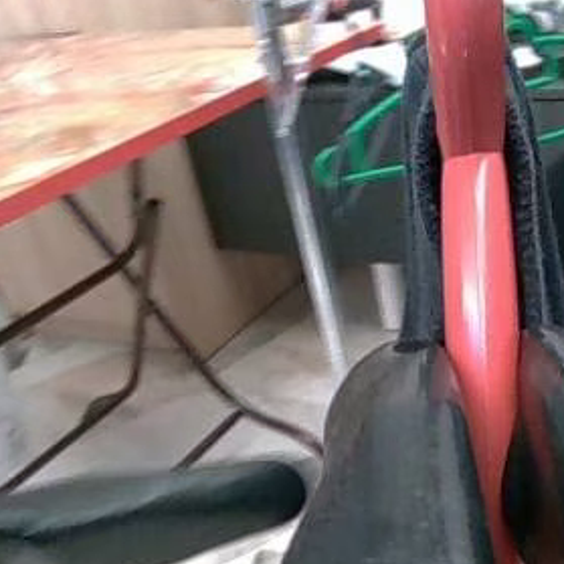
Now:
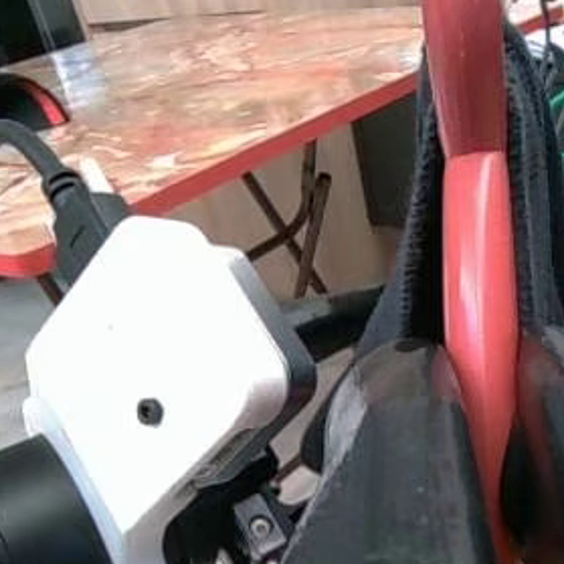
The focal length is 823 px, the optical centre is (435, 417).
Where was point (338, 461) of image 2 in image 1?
on the gripper
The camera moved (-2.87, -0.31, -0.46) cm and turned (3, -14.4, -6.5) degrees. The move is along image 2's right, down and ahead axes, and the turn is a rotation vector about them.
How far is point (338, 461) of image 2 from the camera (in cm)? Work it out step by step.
Match in image 1: it moves with the camera, so can't triangulate
Depth by eye ≈ 7.5 cm
